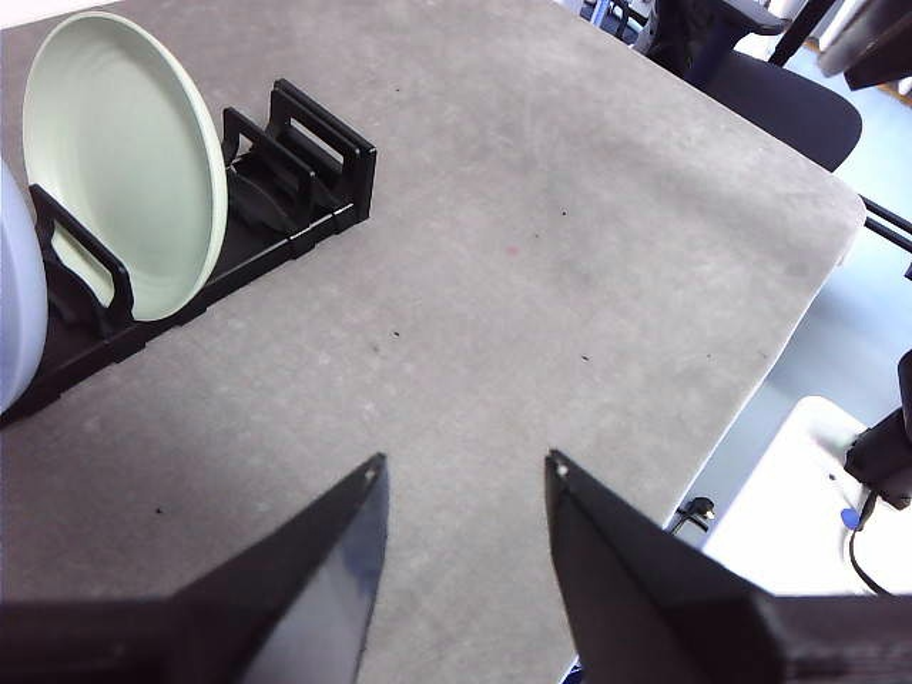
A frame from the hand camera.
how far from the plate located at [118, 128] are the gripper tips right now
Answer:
17.0 inches
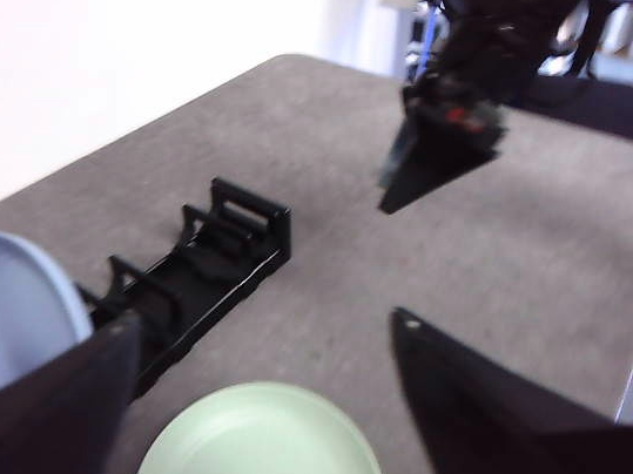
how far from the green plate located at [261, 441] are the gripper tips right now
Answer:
15.3 inches
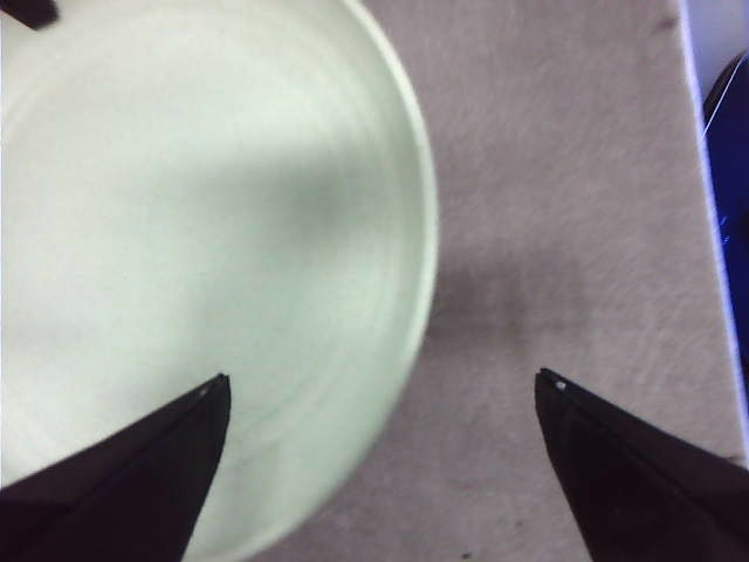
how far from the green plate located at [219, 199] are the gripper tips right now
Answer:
4.3 inches
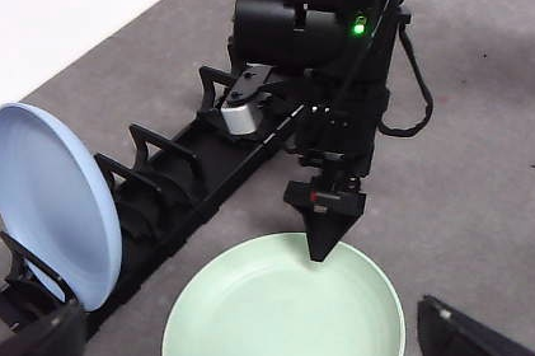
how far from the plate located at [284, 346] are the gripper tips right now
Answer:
14.7 inches
